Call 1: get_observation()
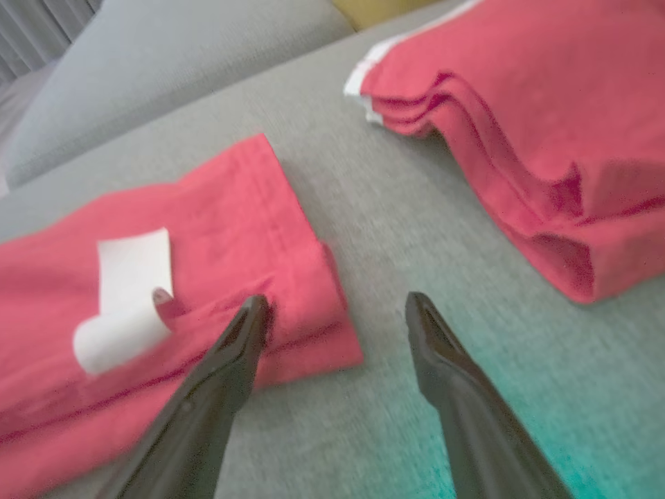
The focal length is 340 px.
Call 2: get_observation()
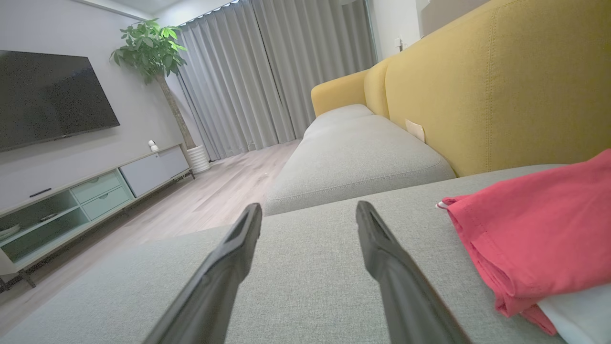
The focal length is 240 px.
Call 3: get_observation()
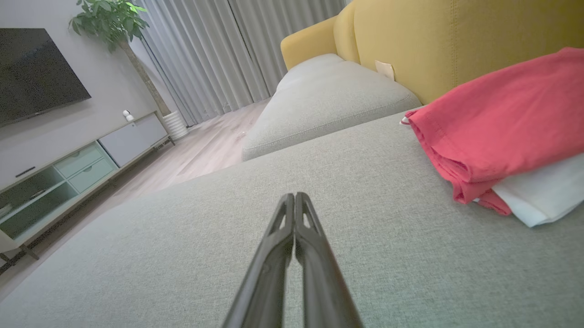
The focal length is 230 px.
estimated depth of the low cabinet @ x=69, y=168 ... 175.4 centimetres.
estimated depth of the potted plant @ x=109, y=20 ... 251.7 centimetres.
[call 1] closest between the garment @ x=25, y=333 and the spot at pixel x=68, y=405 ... The spot at pixel x=68, y=405.
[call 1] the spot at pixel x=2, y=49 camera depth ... 271.8 centimetres.
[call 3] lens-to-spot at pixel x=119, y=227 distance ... 41.9 centimetres.
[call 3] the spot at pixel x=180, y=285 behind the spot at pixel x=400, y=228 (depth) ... 3.6 centimetres.
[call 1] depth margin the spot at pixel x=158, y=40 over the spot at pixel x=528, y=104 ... 41.5 centimetres.
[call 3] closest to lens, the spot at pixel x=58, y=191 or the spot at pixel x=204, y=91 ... The spot at pixel x=58, y=191.
